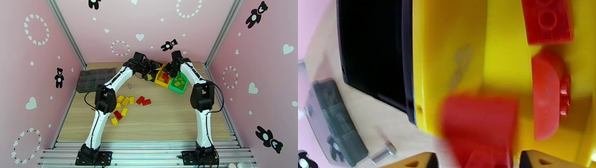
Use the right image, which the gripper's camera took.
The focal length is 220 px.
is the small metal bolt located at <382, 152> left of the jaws yes
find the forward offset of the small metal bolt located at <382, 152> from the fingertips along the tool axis About 145 millimeters along the axis.
